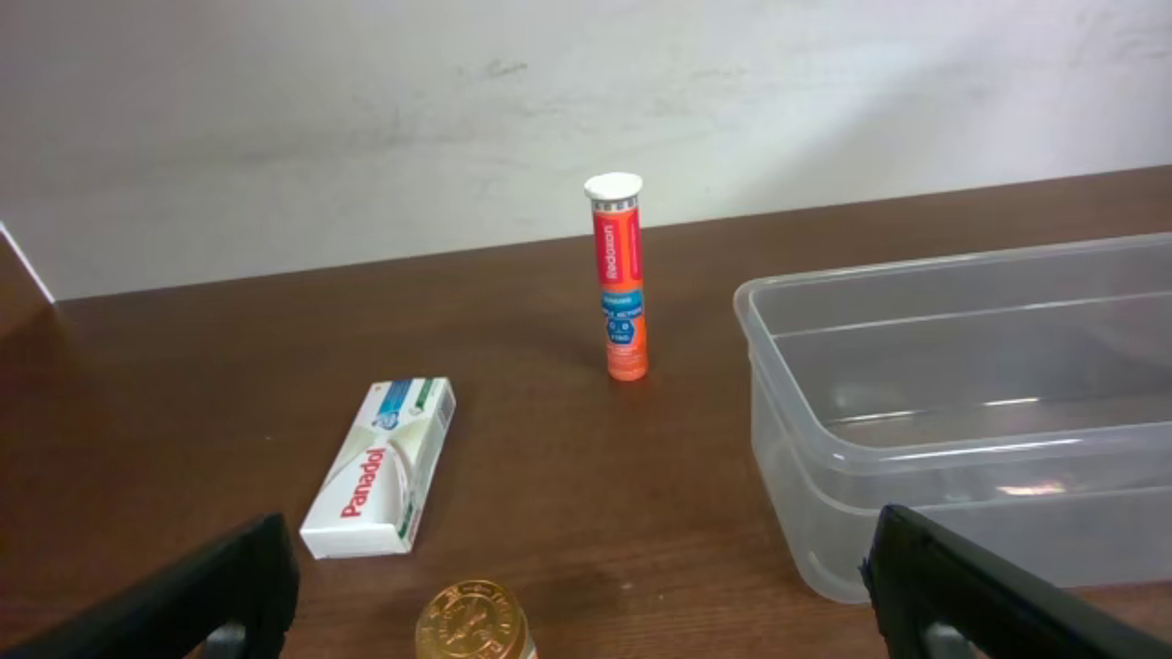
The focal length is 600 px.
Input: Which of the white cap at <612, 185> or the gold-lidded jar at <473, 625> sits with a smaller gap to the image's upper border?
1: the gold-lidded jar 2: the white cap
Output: 2: the white cap
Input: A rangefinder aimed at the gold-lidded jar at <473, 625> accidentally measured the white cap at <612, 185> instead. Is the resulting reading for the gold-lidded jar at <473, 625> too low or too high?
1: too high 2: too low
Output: 1: too high
